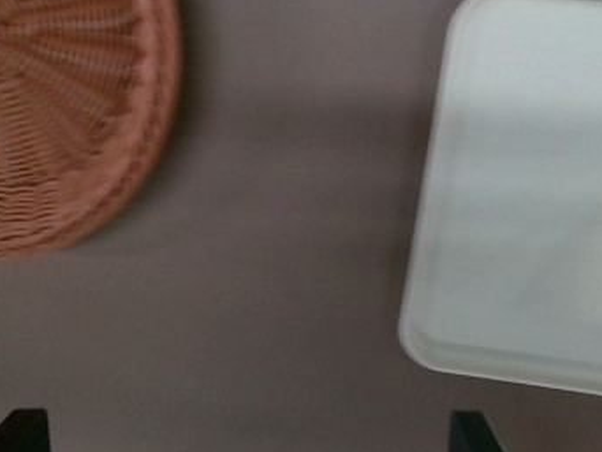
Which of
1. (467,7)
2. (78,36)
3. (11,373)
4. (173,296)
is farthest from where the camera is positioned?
(11,373)

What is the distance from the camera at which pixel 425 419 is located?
1.692ft

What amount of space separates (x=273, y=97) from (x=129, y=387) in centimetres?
25.9

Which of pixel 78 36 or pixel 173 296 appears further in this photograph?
pixel 173 296

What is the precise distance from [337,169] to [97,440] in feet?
1.000

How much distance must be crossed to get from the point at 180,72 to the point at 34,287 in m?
0.206

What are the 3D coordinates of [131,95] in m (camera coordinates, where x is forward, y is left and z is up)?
(0.435, 0.109, 0.084)

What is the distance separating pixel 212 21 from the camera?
432 millimetres

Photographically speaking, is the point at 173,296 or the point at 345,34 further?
the point at 173,296

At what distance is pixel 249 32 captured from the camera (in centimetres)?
43.2

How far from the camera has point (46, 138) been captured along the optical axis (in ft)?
1.512

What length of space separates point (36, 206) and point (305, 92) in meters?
0.197

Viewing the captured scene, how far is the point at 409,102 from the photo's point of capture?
43.5 centimetres

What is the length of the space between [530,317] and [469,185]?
4.17 inches

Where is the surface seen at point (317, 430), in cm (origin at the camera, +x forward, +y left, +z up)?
(53.2, -1.3, -15.7)

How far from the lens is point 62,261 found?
1.668 ft

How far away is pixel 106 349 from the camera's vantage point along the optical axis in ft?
1.742

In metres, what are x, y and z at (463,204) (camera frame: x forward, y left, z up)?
(0.452, -0.108, 0.014)

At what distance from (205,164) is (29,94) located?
0.410 ft

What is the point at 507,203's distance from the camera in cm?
44.8

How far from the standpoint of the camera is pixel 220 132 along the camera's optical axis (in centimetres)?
45.7

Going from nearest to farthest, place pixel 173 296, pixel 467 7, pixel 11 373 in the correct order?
1. pixel 467 7
2. pixel 173 296
3. pixel 11 373

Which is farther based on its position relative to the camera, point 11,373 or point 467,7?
point 11,373
